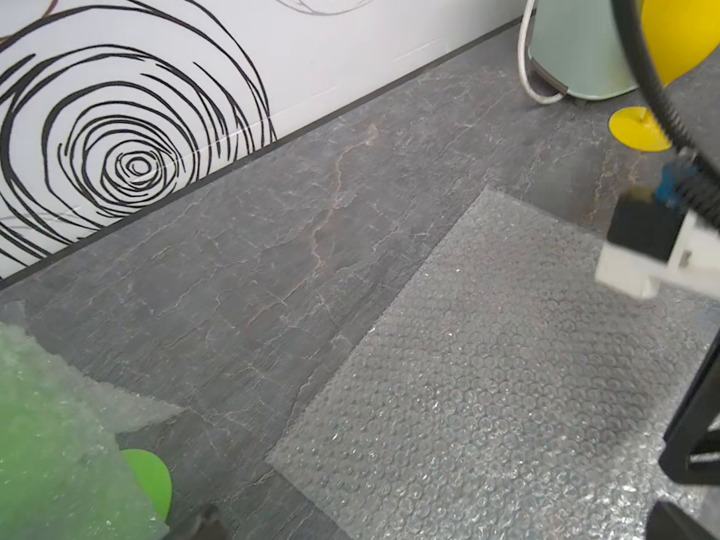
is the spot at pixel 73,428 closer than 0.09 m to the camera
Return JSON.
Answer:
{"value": false}
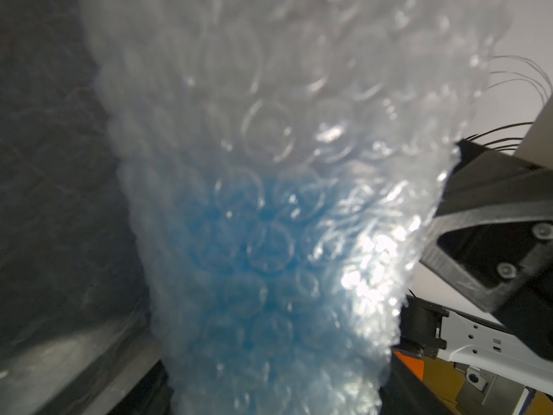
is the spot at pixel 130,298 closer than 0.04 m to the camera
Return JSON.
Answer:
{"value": false}
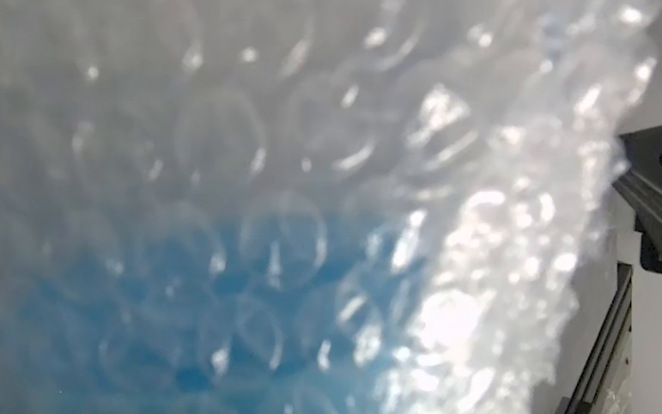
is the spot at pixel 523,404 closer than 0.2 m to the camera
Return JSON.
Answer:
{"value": true}
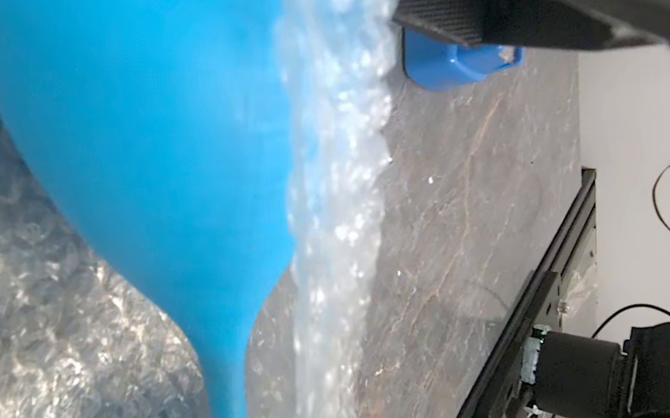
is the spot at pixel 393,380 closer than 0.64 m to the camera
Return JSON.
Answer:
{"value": true}
